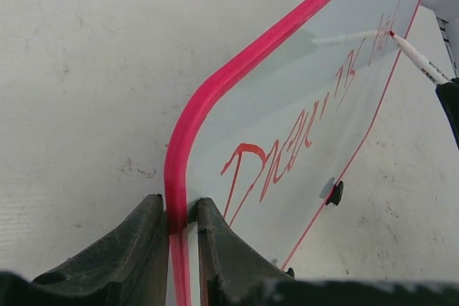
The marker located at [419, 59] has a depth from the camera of 338 millimetres.
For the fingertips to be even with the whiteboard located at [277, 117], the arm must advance 47 millimetres.
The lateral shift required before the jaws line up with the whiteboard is 43 millimetres to the right.
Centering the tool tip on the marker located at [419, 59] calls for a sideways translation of 198 millimetres to the right.
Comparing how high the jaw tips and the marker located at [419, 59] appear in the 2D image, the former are lower.
